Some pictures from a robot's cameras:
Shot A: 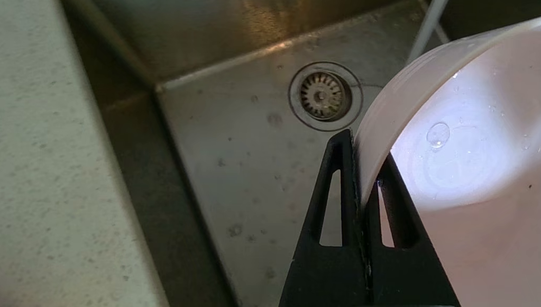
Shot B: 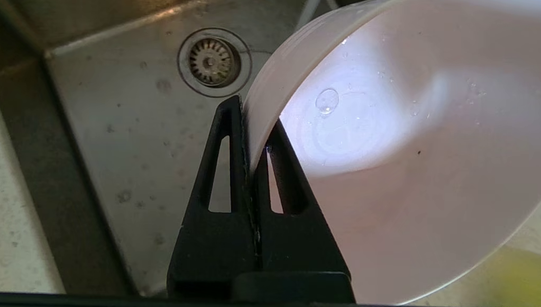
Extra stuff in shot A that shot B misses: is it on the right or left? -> left
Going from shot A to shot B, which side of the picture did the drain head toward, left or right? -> left
